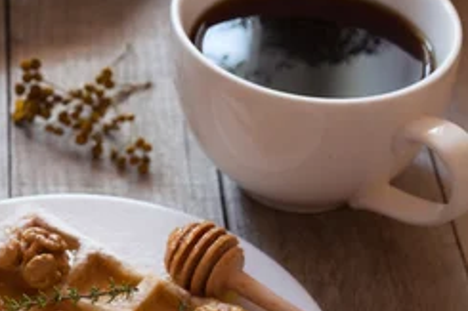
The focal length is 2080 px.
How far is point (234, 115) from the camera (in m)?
0.79
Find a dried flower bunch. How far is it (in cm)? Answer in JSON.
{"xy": [83, 113], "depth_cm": 88.2}
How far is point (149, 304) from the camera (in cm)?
76.6
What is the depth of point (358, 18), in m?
0.83
